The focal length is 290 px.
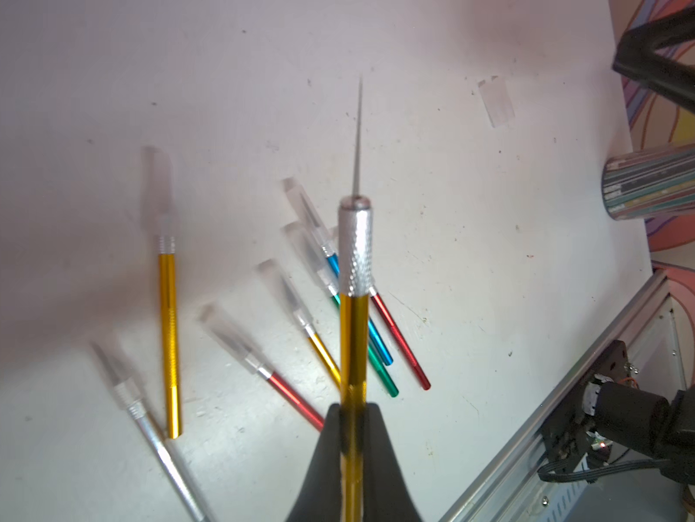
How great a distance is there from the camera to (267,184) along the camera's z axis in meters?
0.184

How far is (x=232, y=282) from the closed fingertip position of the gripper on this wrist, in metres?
0.112

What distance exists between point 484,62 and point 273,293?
0.282 meters

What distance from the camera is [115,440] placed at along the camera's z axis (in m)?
0.150

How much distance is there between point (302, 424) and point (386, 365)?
0.071 meters

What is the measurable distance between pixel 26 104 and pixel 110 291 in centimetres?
8.8

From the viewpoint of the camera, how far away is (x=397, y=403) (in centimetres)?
23.2

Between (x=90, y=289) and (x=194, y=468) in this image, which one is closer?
(x=90, y=289)

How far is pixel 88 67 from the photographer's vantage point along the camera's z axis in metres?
0.144

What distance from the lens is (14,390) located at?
5.25 inches

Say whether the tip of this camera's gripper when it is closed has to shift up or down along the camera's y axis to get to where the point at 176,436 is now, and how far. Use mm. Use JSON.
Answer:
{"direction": "down", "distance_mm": 40}

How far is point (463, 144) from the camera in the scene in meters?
0.265

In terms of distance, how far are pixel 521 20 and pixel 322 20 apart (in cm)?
24.1

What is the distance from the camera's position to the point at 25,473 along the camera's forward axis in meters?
0.135

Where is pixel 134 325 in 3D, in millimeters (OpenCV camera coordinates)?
(-112, 31, 153)

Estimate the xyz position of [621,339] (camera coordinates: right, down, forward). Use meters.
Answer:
(0.388, 0.104, 0.410)

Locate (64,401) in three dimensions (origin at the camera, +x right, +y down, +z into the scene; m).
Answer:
(-0.135, 0.063, 0.141)

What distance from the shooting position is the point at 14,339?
13.3 centimetres

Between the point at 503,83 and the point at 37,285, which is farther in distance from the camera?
the point at 503,83

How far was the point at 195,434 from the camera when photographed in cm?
16.7

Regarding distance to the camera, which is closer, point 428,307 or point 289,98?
point 289,98

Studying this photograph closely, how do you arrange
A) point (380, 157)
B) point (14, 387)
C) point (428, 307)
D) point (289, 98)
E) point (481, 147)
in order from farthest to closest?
point (481, 147) > point (428, 307) > point (380, 157) > point (289, 98) > point (14, 387)

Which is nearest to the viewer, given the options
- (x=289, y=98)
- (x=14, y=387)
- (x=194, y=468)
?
(x=14, y=387)

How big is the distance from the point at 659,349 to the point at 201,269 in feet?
2.214

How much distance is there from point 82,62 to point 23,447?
0.172 metres

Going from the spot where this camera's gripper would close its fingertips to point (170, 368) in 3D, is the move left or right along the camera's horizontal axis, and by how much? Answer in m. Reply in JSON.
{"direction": "left", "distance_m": 0.096}

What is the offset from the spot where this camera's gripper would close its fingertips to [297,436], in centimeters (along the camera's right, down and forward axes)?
(-3.4, 5.9, 9.9)
